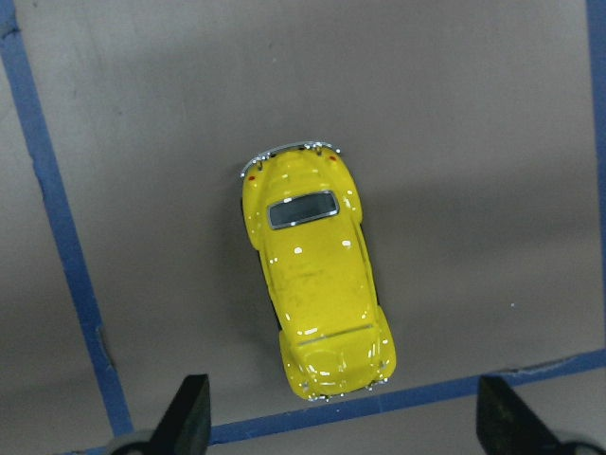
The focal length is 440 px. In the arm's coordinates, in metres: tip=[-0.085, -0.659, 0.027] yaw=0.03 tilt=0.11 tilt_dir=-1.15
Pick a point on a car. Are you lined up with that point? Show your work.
Car: pixel (301, 209)
Where the gripper would land: (336, 373)
Gap right in the image ≈ -0.013 m
Gap up in the image ≈ 0.063 m
Image right, in the arm's axes = (cos(yaw), sin(yaw)) = (cos(0.03), sin(0.03)) = (1.000, 0.030)
Image up, in the arm's axes = (-sin(yaw), cos(yaw)) = (-0.030, 1.000)
Move = gap right · image right + gap up · image up = -0.013 · (1.000, 0.030) + 0.063 · (-0.030, 1.000) = (-0.015, 0.063) m
Goal = tip + move = (-0.085, -0.659) + (-0.015, 0.063) = (-0.100, -0.596) m
Distance to move = √((-0.015)² + 0.063²) = 0.065 m
Lined up (within 0.02 m)? 0.065 ≥ 0.02, so no
